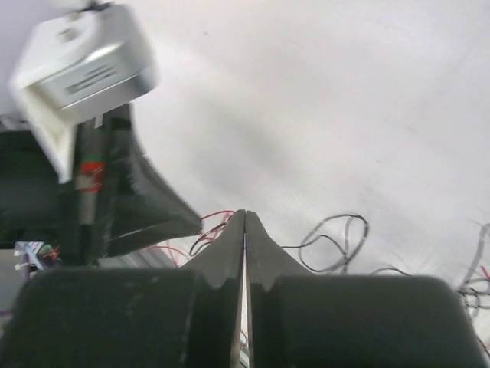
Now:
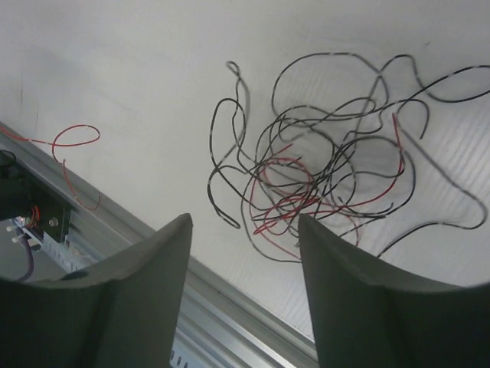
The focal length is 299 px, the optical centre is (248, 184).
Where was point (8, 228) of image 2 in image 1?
[15, 253]
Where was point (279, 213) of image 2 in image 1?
hidden
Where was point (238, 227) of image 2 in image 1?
hidden
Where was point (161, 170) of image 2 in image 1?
hidden
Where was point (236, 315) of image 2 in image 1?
out of view
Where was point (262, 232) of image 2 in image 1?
hidden
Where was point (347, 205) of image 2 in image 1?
hidden
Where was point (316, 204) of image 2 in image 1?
hidden
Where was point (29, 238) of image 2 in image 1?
[36, 268]
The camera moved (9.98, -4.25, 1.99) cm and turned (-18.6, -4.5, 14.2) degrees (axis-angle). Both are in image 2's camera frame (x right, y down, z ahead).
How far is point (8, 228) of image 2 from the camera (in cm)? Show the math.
Match in image 1: (15, 253)
Lens distortion: too large to triangulate
Estimated depth ~ 50.6 cm
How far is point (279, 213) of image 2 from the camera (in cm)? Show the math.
Match in image 1: hidden, so can't triangulate
Estimated depth ~ 27.9 cm
